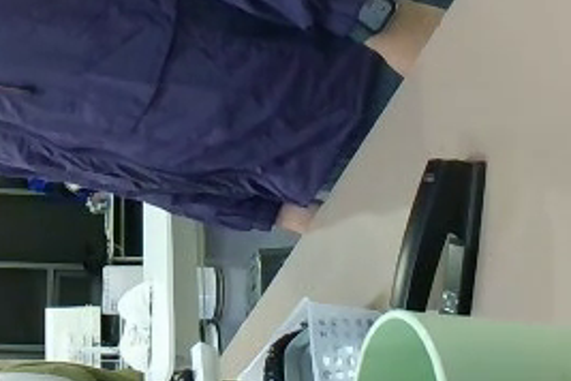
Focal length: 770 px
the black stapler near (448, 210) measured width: 53 mm
